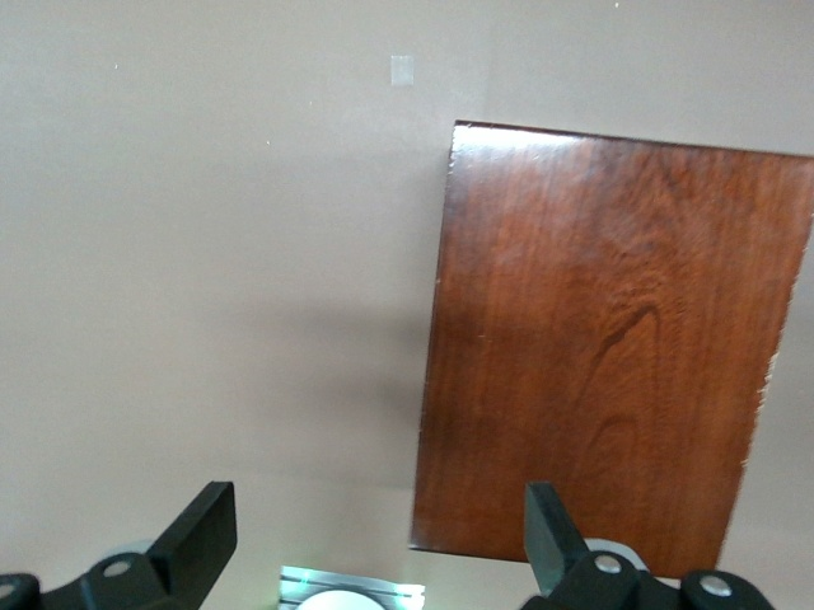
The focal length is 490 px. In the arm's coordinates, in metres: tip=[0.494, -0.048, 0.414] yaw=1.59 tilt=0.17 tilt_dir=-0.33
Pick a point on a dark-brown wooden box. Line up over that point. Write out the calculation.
Dark-brown wooden box: pixel (611, 343)
Spot straight below the gripper: (423, 275)
Offset right in the picture ~ 0.147 m
Offset up in the picture ~ -0.016 m
Picture right, in the arm's axes = (cos(yaw), sin(yaw)) = (cos(1.59), sin(1.59)) = (-0.019, 1.000)
Picture up, in the arm's axes = (-sin(yaw), cos(yaw)) = (-1.000, -0.019)
Move = offset right * picture right + offset up * picture up = 0.147 * (-0.019, 1.000) + (-0.016) * (-1.000, -0.019) = (0.013, 0.147) m
New position = tip + move = (0.494, -0.048) + (0.013, 0.147) = (0.507, 0.099) m
Distance to move = sqrt(0.013**2 + 0.147**2) = 0.148 m
Already lined up (within 0.02 m)? 0.148 >= 0.02, so no
